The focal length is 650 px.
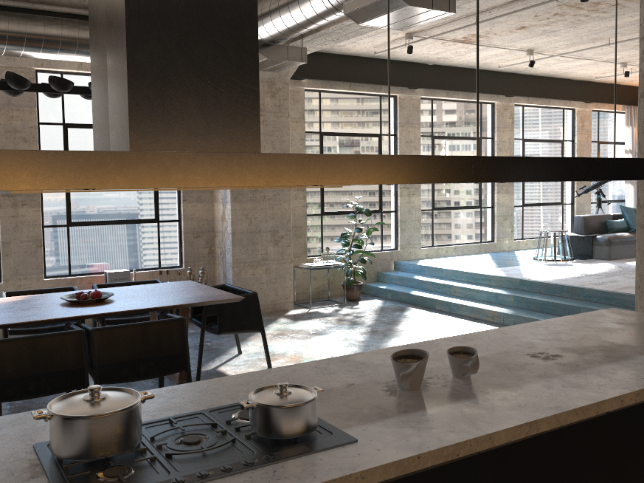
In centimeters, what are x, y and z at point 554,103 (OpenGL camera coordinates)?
(444, 263, -1253)

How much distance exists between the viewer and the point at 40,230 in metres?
7.84

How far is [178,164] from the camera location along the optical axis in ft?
5.46

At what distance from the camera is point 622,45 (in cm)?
951

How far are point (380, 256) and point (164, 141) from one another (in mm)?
9012

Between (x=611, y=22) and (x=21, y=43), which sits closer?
(x=21, y=43)

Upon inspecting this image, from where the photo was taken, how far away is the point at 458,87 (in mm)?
11000

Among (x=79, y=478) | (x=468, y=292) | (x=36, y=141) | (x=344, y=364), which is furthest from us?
(x=468, y=292)

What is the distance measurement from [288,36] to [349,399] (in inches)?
192

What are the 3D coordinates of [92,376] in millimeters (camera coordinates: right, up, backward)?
(-1602, -940, -4558)

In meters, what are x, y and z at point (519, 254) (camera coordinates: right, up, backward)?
(3.45, -0.22, -11.51)

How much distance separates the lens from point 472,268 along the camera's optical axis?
9695mm

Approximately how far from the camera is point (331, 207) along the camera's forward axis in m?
10.1

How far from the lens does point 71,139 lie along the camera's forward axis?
26.4 ft

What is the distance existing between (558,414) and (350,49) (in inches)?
313

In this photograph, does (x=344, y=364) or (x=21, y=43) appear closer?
(x=344, y=364)

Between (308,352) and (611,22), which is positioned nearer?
(308,352)

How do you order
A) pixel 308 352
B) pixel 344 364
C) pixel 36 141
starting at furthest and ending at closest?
pixel 36 141 > pixel 308 352 > pixel 344 364

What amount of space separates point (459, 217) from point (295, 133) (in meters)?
3.63

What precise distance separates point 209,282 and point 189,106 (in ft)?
24.5

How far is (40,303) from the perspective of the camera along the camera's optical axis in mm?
5438

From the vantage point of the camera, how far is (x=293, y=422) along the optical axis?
6.25ft

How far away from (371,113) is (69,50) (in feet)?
15.8
